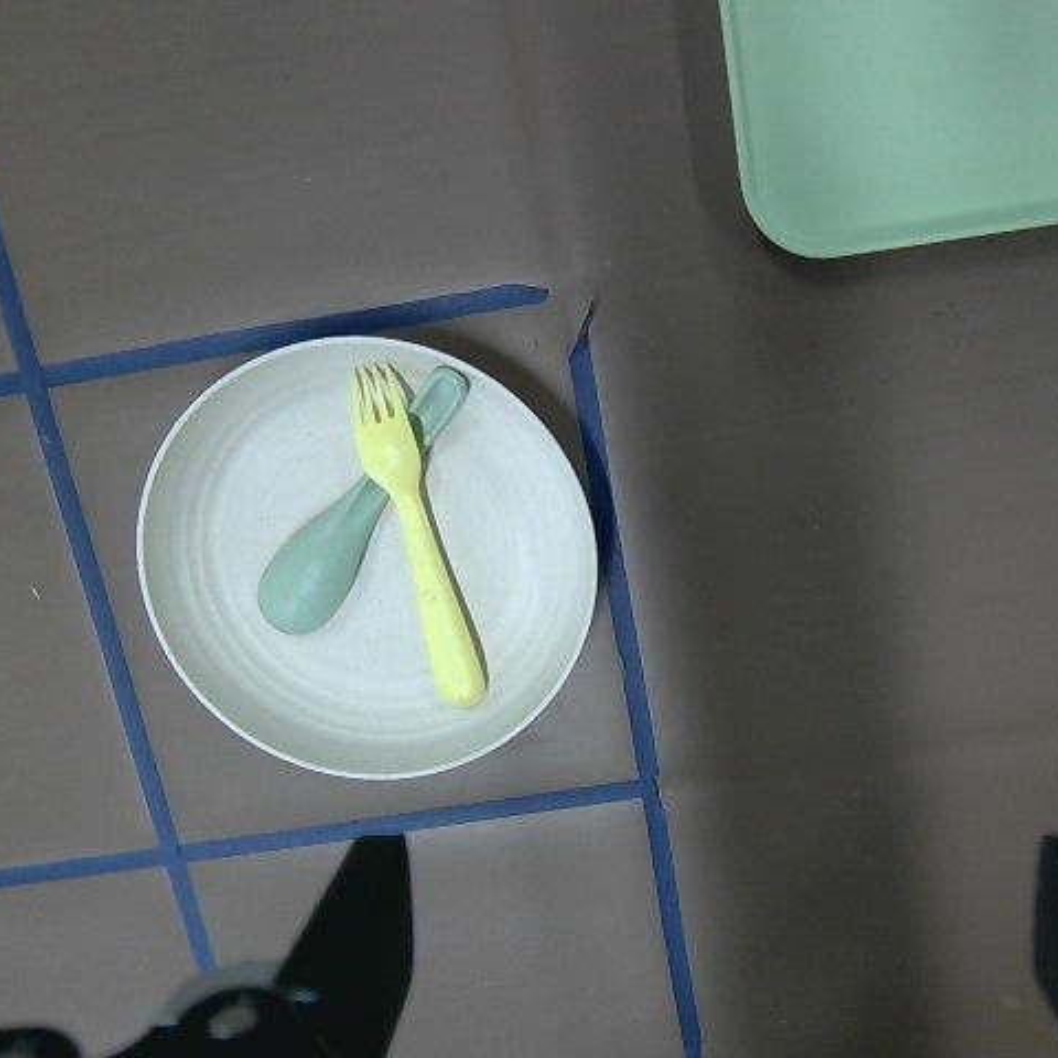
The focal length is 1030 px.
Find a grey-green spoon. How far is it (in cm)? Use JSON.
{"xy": [305, 585], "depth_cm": 46.4}
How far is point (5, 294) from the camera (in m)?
0.446
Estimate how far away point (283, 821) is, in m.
0.515
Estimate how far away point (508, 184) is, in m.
0.435
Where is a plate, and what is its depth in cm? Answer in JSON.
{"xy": [338, 699], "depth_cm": 49.4}
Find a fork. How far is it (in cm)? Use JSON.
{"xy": [393, 461], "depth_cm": 44.5}
